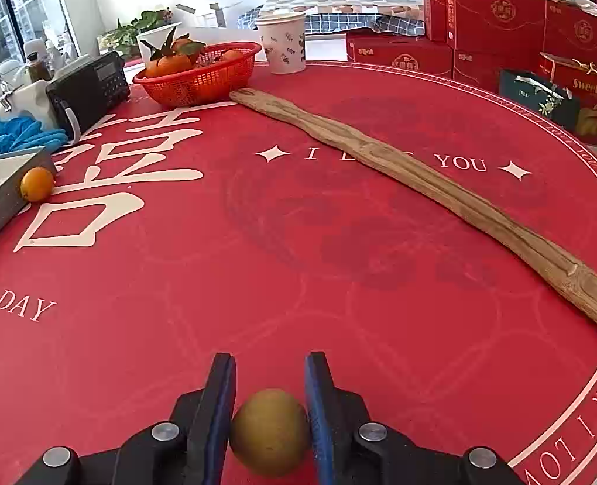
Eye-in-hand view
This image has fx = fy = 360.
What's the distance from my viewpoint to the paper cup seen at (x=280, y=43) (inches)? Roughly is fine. 17 inches
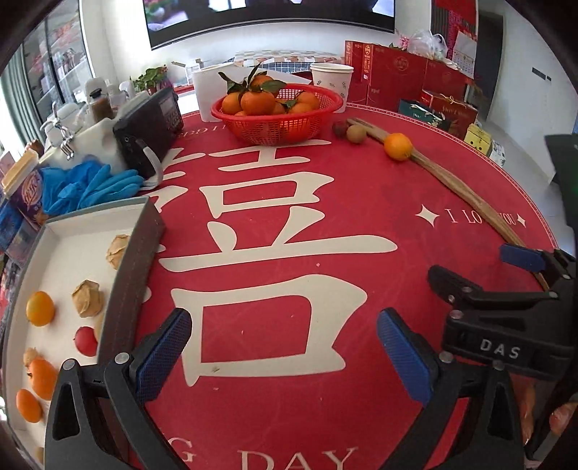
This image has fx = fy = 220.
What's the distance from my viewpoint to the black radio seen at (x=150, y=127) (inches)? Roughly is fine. 8 inches
